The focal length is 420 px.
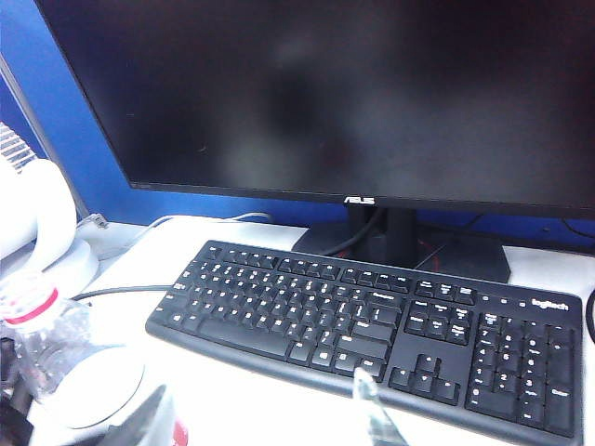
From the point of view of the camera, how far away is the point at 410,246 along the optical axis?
0.479 meters

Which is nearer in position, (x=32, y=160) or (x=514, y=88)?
(x=514, y=88)

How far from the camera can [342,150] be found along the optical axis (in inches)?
15.05

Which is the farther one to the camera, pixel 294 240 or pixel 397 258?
pixel 294 240

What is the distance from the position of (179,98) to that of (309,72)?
0.482ft

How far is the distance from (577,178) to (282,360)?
30.2 cm

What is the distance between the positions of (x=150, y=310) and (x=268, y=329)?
18.2 cm

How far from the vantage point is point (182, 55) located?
388 mm

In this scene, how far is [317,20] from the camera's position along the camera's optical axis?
320mm

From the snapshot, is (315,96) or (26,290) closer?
(26,290)

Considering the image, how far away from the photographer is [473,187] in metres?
0.353

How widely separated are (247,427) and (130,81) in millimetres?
359

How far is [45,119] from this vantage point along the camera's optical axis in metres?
0.778

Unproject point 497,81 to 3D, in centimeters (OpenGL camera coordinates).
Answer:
(13.5, 9.8, -29.6)

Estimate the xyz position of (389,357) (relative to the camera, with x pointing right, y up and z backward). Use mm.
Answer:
(81, -127, -398)

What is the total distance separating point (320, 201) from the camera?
1.416 feet

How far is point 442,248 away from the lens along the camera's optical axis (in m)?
0.517
